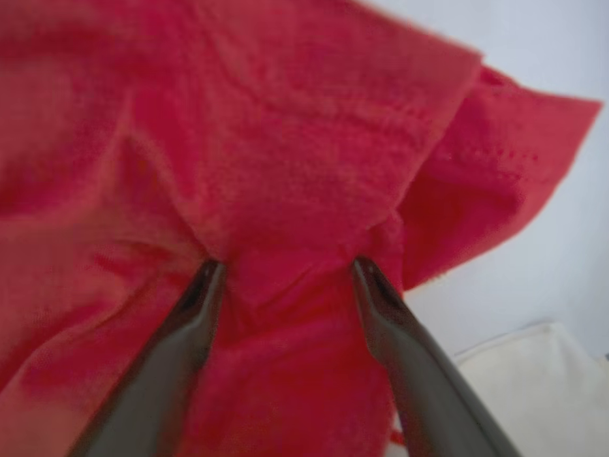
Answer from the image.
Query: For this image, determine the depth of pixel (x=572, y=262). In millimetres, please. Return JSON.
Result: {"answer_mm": 257}
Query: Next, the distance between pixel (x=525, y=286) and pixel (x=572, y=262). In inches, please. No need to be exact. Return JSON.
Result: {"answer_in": 2}
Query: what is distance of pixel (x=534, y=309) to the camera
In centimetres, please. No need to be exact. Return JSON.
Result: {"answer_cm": 26}
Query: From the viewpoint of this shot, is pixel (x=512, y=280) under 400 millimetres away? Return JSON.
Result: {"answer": true}
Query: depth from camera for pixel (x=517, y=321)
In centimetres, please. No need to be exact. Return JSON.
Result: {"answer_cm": 25}
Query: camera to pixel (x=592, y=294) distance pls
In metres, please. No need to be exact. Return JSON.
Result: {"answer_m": 0.28}
